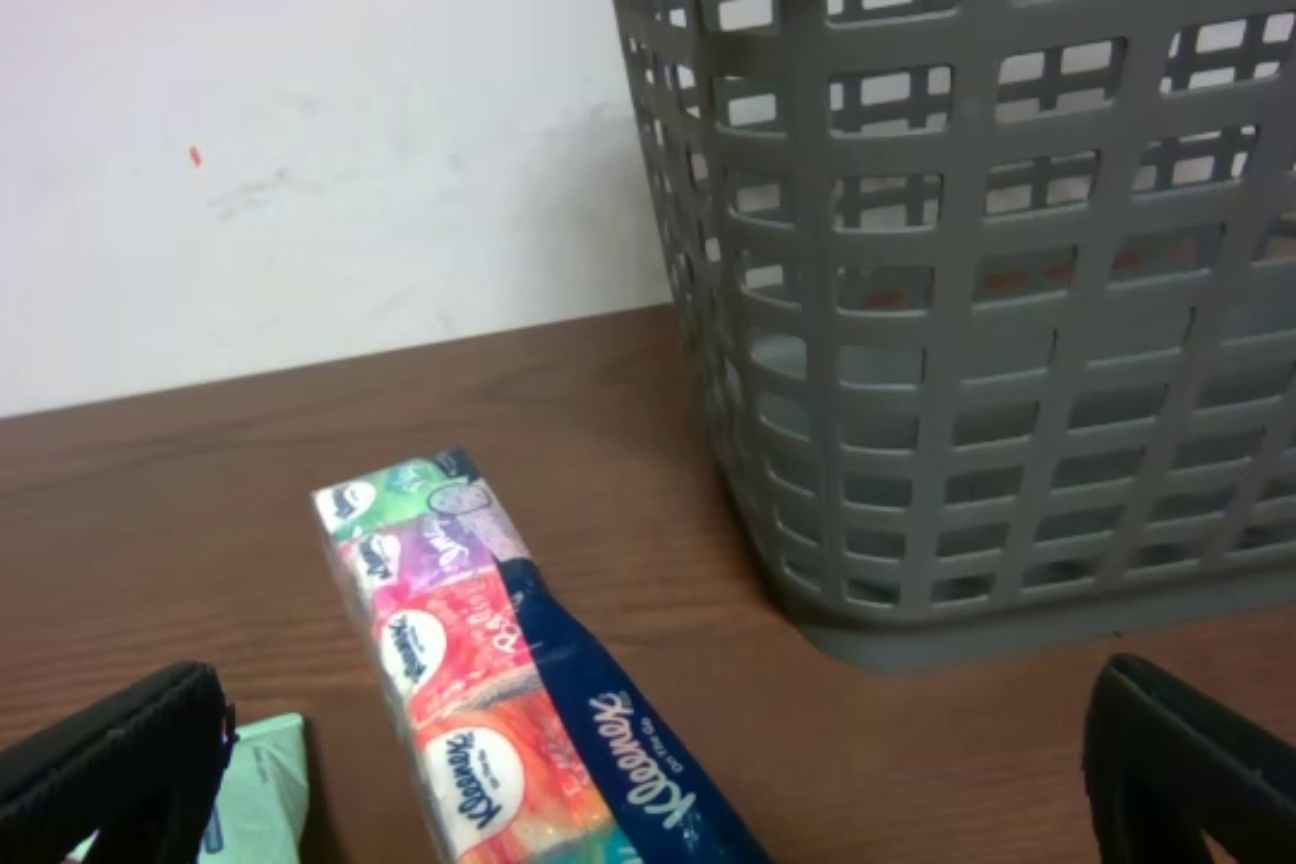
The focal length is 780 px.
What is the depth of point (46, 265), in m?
0.560
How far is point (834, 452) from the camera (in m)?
0.223
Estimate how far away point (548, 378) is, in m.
0.541
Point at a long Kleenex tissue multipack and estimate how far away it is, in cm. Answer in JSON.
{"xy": [567, 781], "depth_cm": 20.9}
